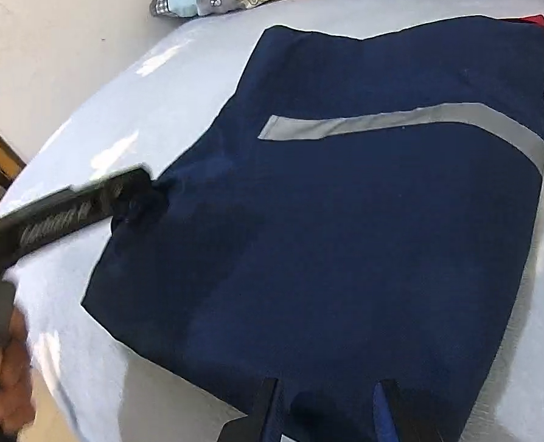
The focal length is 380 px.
What distance is point column 254, row 33 from the camera at?
A. 30.0 cm B. 64.1 cm C. 43.8 cm

B.

Estimate depth: point column 266, row 238.
A. 7.2 cm B. 10.4 cm C. 21.2 cm D. 14.8 cm

C.

Report the depth value at point column 140, row 341.
A. 46.1 cm B. 21.8 cm C. 10.3 cm

B.

How far is it from point column 287, row 246 over to point column 254, row 33?
A. 209.4 cm B. 399.2 cm C. 109.8 cm D. 57.6 cm

D.

